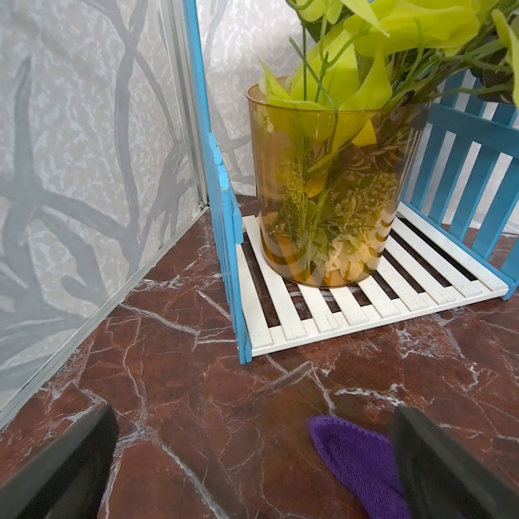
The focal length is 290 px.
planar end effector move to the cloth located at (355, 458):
right by 7.0 centimeters, then down by 11.4 centimeters
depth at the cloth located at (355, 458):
19.7 centimeters
